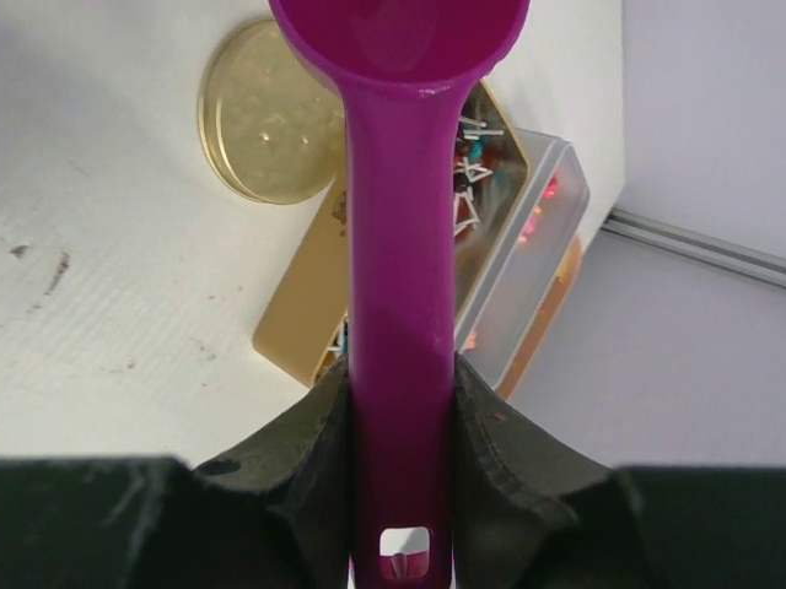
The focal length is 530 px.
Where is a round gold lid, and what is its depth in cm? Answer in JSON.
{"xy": [270, 115], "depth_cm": 23.7}
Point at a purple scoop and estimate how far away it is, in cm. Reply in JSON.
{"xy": [400, 52], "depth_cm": 10.9}
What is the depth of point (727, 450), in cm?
59.3
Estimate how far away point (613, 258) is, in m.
0.749
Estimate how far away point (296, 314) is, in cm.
28.0
